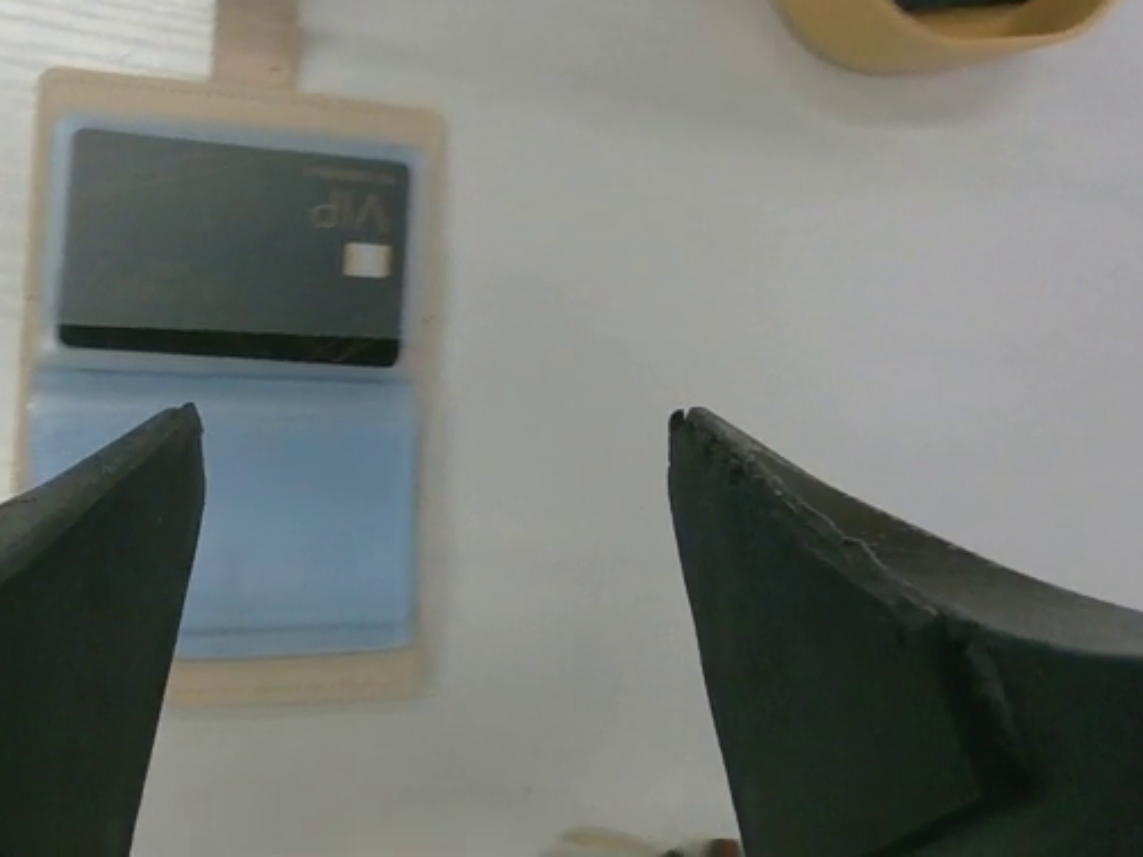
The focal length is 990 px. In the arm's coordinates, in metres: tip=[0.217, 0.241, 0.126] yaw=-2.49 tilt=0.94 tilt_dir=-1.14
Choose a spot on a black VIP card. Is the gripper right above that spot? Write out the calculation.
Black VIP card: pixel (237, 242)
Going straight down, the gripper lands at: (314, 385)
Offset right in the picture ~ -0.020 m
Offset up in the picture ~ 0.037 m
Picture right, in the arm's axes = (cos(yaw), sin(yaw)) = (cos(-2.49), sin(-2.49)) = (-0.795, -0.606)
Picture up, in the arm's axes = (-sin(yaw), cos(yaw)) = (0.606, -0.795)
Move = offset right * picture right + offset up * picture up = -0.020 * (-0.795, -0.606) + 0.037 * (0.606, -0.795) = (0.038, -0.017) m
Target = tip + move = (0.217, 0.241) + (0.038, -0.017) = (0.255, 0.224) m
Length of the move = sqrt(0.038**2 + (-0.017)**2) = 0.042 m
Lined up (within 0.02 m)? 0.042 >= 0.02, so no
